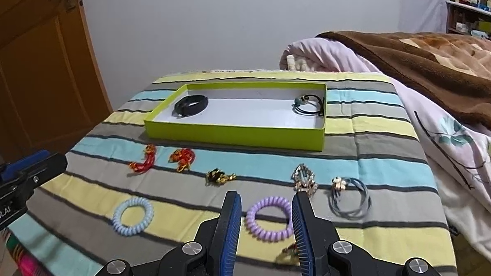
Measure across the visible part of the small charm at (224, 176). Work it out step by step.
Physical span ~ 3.6 cm
Edges: (205, 176), (236, 176)
Span in the image = 236 - 205 = 31 px
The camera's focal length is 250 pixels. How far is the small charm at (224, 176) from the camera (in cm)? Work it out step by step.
Depth = focal length * physical span / span in the image = 250 * 3.6 / 31 = 29.0 cm
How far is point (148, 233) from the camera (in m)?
0.234
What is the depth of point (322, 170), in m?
0.294
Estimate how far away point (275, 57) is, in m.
1.522
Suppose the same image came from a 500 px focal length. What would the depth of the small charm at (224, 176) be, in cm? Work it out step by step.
Depth = focal length * physical span / span in the image = 500 * 3.6 / 31 = 58.1 cm
